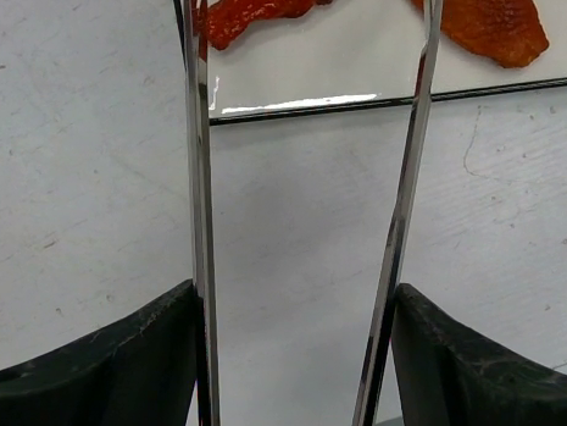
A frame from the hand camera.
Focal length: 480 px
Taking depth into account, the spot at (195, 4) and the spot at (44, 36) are 8.4 centimetres apart.
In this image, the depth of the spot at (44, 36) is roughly 24.6 centimetres.
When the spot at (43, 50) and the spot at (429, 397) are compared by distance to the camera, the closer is the spot at (429, 397).
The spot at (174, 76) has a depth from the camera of 24.1 centimetres.
